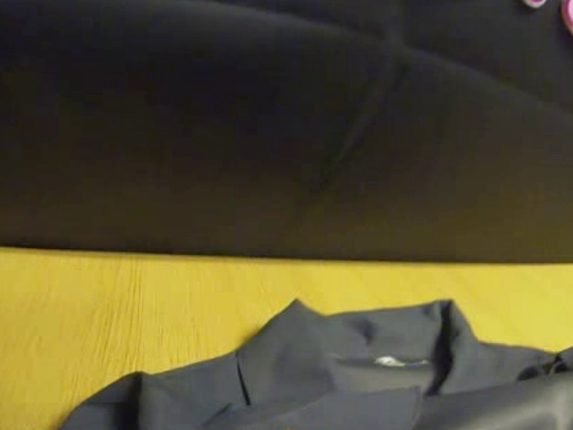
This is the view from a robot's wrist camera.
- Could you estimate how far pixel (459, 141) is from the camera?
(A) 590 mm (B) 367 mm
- (B) 367 mm
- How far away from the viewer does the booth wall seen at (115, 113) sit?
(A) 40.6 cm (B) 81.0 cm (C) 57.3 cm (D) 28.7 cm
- (D) 28.7 cm
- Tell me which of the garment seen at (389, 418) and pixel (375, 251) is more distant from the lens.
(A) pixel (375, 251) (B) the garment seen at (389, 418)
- (A) pixel (375, 251)
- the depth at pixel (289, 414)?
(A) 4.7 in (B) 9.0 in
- (B) 9.0 in
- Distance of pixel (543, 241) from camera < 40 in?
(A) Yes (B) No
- (A) Yes
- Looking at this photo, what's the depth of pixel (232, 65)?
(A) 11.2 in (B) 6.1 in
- (A) 11.2 in
